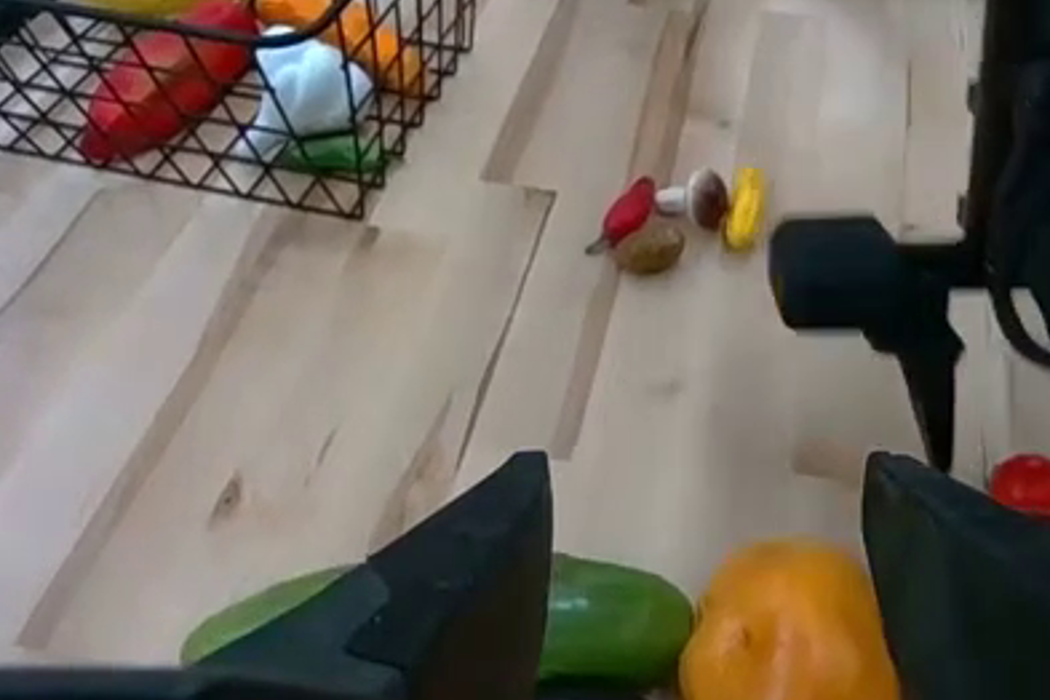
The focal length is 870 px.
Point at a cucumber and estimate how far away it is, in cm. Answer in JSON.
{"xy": [621, 613], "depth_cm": 28.0}
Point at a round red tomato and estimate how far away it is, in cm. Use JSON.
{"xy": [1032, 484], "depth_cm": 32.0}
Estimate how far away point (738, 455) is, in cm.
35.4
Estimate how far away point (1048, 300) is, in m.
0.255
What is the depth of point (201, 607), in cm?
31.0
